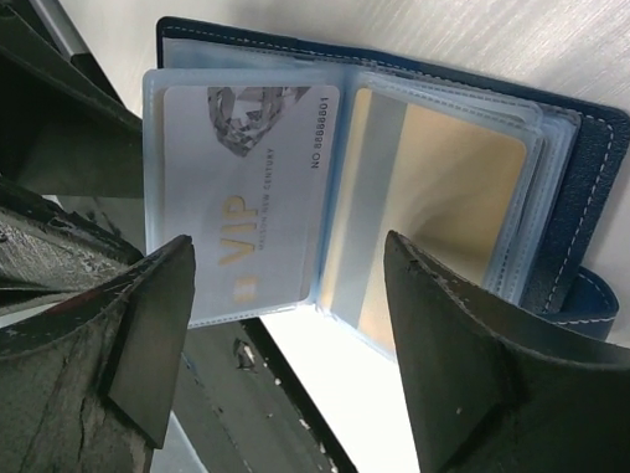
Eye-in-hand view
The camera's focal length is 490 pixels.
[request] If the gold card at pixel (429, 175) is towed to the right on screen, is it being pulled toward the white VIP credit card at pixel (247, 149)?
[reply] no
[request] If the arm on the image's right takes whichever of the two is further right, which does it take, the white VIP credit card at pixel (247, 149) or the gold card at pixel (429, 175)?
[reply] the gold card
